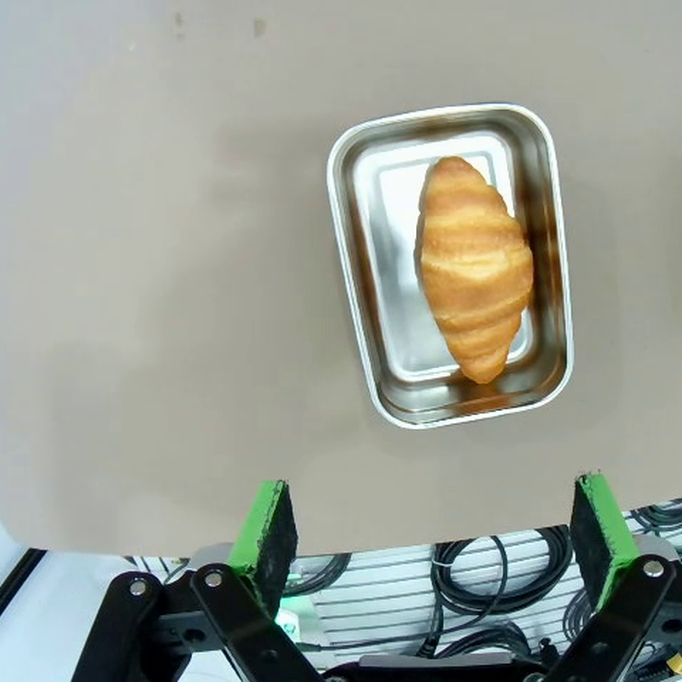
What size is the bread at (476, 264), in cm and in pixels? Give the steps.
True span: about 13.5 cm
Opposite edges: (476, 171), (476, 381)
Span in pixels = 381 - 171 = 210 px
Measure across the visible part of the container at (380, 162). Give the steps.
True span: about 12.8 cm
Opposite edges: (345, 282), (565, 246)
Span in pixels = sqrt((565 - 345)^2 + (282 - 246)^2) = 223 px
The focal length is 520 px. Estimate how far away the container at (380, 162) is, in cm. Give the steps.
Distance from the camera = focal length * true span / span in pixels = 520 * 12.8 / 223 = 29.8 cm
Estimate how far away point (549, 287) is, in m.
0.320
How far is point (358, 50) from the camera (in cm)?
28.8
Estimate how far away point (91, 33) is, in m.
0.262
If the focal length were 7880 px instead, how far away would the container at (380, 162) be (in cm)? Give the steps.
Distance from the camera = focal length * true span / span in pixels = 7880 * 12.8 / 223 = 452.3 cm
